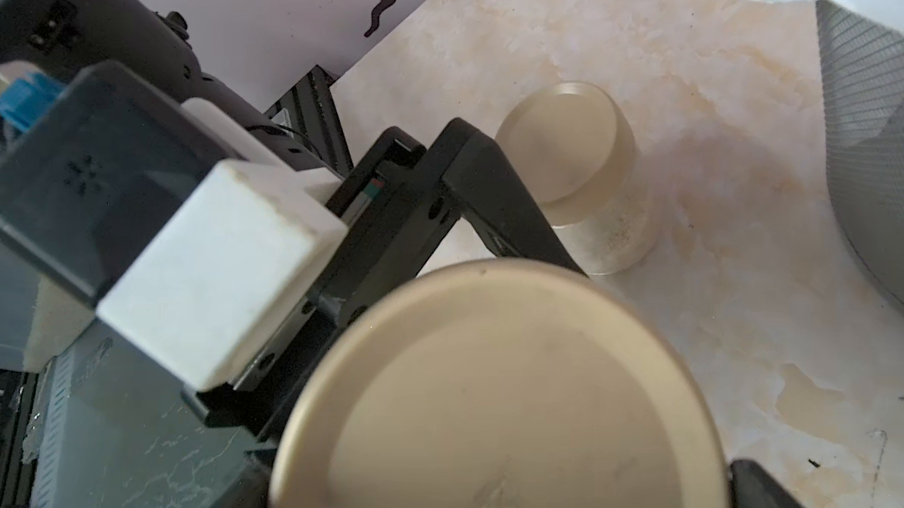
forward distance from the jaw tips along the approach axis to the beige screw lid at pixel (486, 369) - 0.3 in.
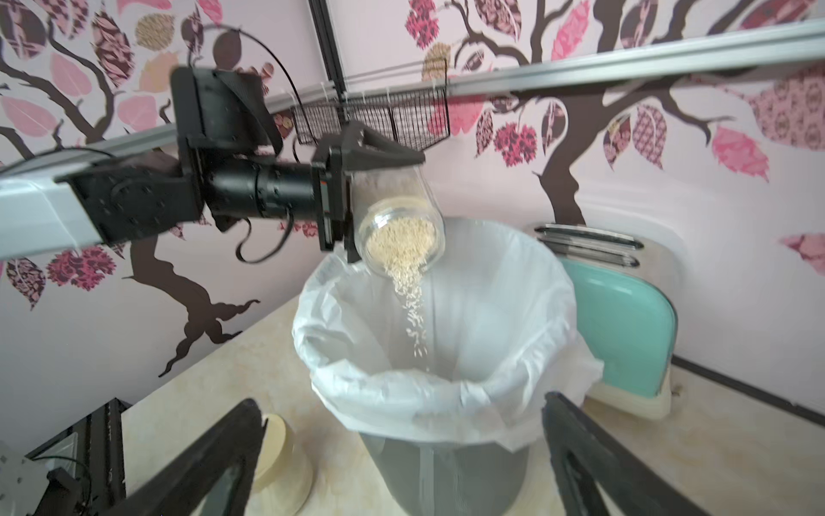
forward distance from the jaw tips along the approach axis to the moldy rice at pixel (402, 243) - 6.5 in.
